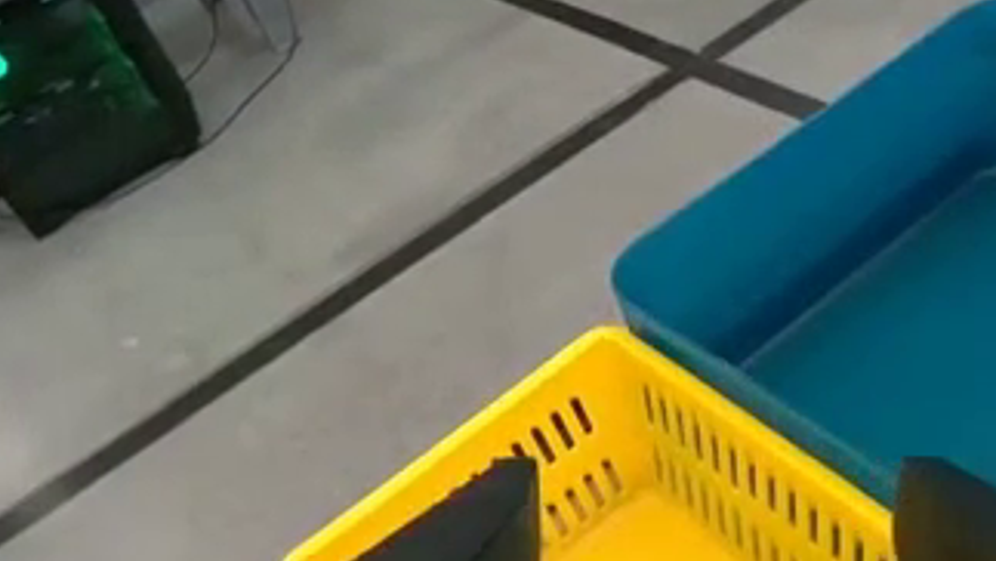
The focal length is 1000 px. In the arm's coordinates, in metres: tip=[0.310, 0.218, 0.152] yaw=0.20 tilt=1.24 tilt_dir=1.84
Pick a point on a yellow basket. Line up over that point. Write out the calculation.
Yellow basket: at (565, 491)
Where the gripper would land: below the image
Error right in the image ≈ -0.058 m
Error up in the image ≈ 0.122 m
Image right, in the arm's axes = (cos(yaw), sin(yaw)) = (cos(0.20), sin(0.20)) = (0.980, 0.199)
Image up, in the arm's axes = (-sin(yaw), cos(yaw)) = (-0.199, 0.980)
Move = error right · image right + error up · image up = -0.058 · (0.980, 0.199) + 0.122 · (-0.199, 0.980) = (-0.081, 0.108) m
New position = tip + move = (0.310, 0.218) + (-0.081, 0.108) = (0.229, 0.326) m
Distance to move = √((-0.081)² + 0.108²) = 0.135 m
Already lined up (within 0.02 m)? 0.135 ≥ 0.02, so no
